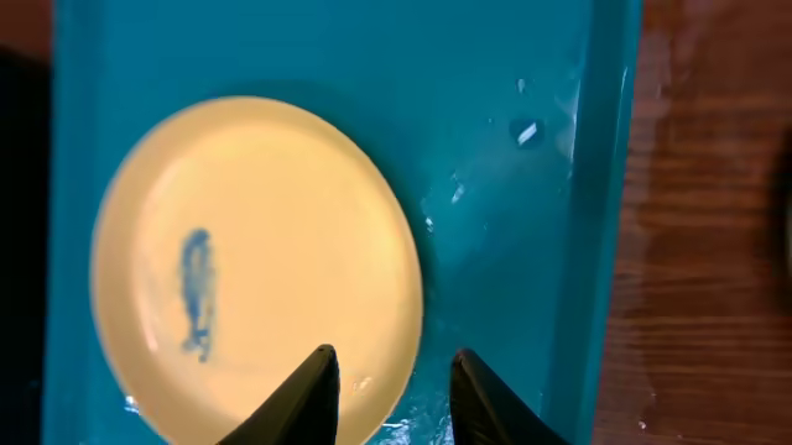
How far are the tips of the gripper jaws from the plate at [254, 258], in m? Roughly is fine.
About 0.14 m.
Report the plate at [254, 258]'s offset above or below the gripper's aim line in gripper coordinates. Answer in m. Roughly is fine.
0.03 m down.
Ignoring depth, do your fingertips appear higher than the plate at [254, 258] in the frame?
No.
